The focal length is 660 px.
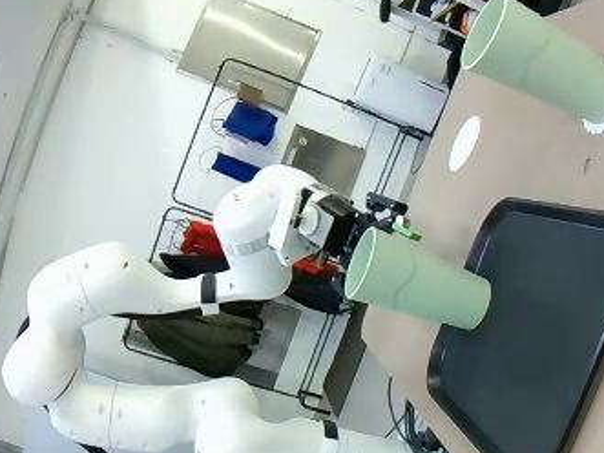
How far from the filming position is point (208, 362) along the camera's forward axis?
418.2 centimetres

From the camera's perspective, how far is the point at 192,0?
14.216 feet

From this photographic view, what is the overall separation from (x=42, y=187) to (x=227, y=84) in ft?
4.72

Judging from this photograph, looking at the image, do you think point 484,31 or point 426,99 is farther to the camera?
point 426,99

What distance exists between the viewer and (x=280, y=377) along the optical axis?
14.905ft

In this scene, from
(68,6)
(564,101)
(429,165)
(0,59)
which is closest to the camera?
(564,101)

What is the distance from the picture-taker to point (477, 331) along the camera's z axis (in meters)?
0.75

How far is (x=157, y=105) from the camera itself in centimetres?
436.8

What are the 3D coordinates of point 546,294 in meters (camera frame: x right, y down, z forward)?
(0.243, 0.066, 0.625)

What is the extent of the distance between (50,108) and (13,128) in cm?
41.1

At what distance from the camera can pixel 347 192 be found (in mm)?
4496

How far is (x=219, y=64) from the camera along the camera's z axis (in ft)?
14.30

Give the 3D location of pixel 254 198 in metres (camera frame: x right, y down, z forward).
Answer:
(-0.069, -0.041, 0.954)

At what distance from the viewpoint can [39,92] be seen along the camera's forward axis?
162.87 inches

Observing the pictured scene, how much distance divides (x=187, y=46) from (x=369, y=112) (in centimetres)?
130.8

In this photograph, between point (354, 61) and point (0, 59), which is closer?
point (0, 59)

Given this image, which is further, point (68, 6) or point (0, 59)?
point (68, 6)

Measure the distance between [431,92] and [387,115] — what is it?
335 mm

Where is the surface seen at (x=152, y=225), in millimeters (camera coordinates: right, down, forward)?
(-1017, -22, 4425)

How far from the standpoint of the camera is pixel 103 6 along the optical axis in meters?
4.30

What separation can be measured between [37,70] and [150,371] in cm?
211.9

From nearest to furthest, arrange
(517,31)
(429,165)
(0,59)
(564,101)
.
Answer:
(517,31), (564,101), (429,165), (0,59)

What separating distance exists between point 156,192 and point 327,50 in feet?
4.88
